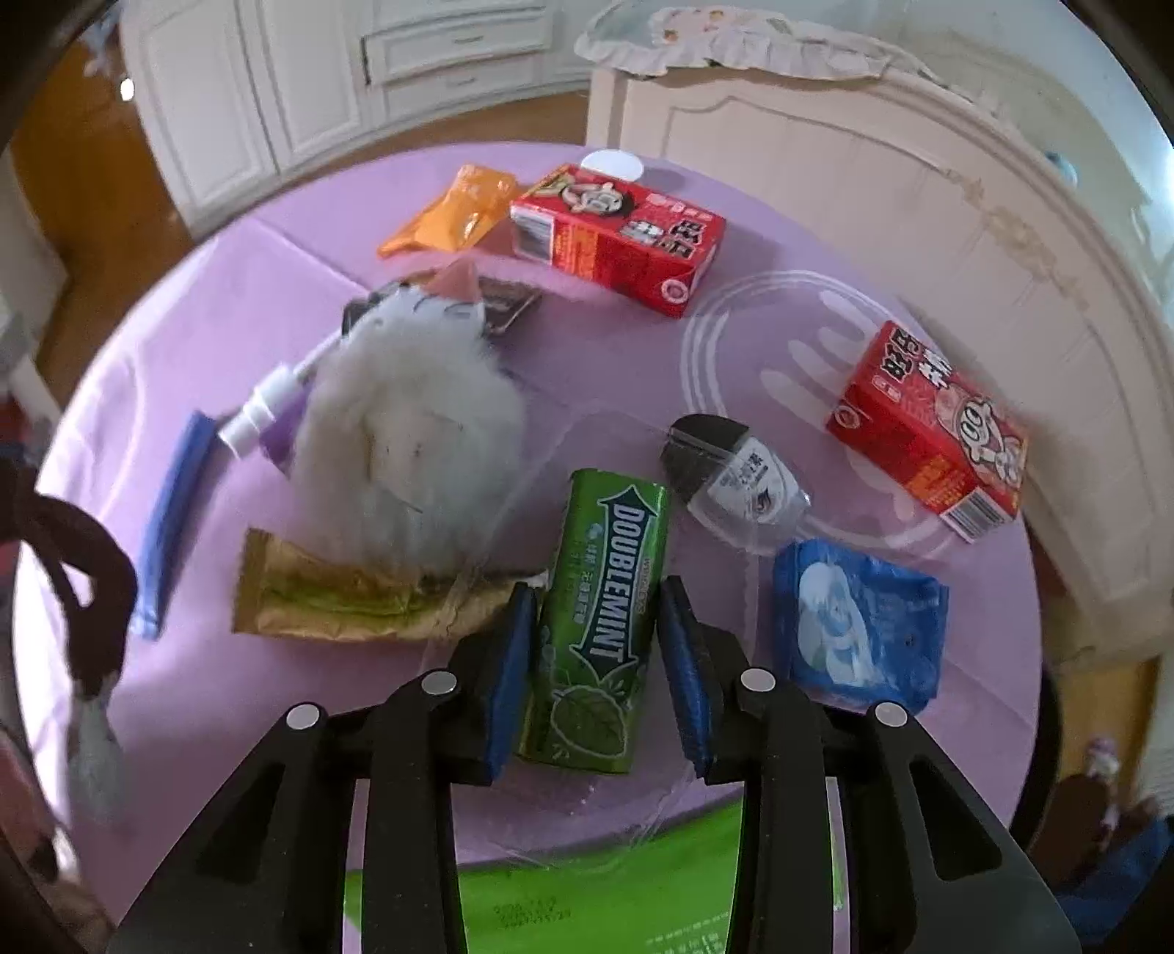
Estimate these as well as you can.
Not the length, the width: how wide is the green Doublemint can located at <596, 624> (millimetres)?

In reality, the green Doublemint can located at <596, 624> is 29 millimetres wide.

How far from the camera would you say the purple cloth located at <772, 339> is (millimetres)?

The depth at the purple cloth located at <772, 339> is 184 millimetres.

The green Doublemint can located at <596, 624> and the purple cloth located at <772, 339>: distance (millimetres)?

The green Doublemint can located at <596, 624> and the purple cloth located at <772, 339> are 148 millimetres apart.

